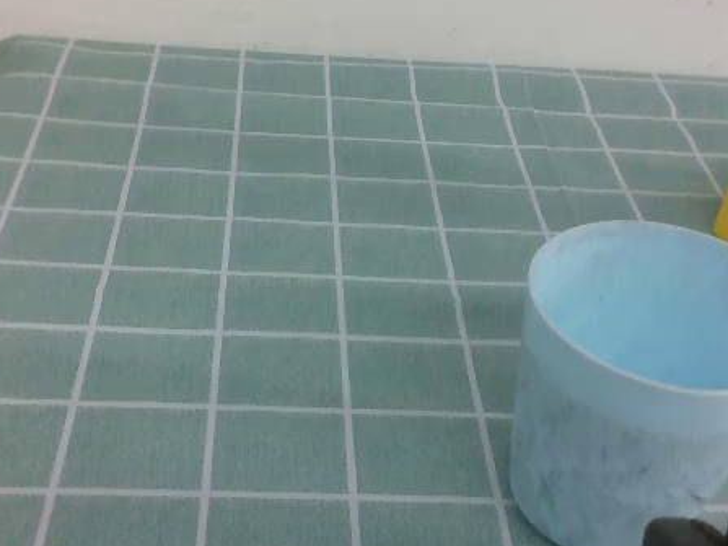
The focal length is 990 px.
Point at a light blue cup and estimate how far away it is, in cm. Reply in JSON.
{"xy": [657, 385], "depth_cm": 25.2}
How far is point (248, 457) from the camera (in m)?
0.330
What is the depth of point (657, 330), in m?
0.320
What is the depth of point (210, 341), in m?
0.375
